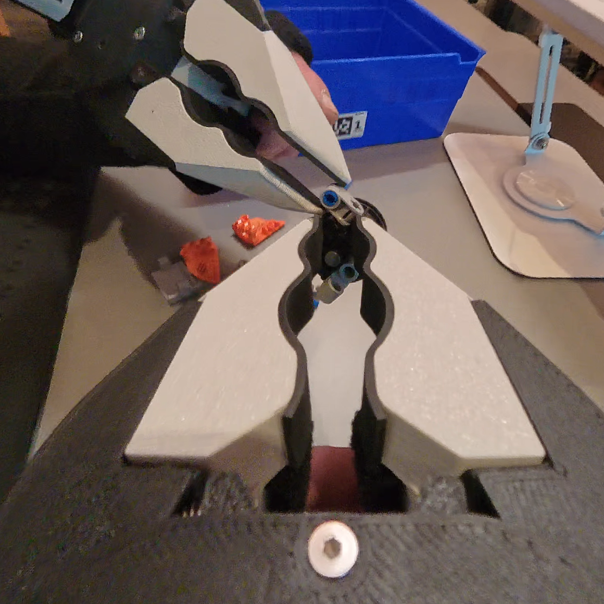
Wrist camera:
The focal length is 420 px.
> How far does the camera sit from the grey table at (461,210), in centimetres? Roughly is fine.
~39 cm.
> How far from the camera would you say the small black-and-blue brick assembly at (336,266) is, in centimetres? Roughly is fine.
~15 cm.
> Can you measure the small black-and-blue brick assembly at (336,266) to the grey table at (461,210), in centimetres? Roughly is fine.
~29 cm.
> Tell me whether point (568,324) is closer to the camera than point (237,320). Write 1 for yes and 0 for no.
0
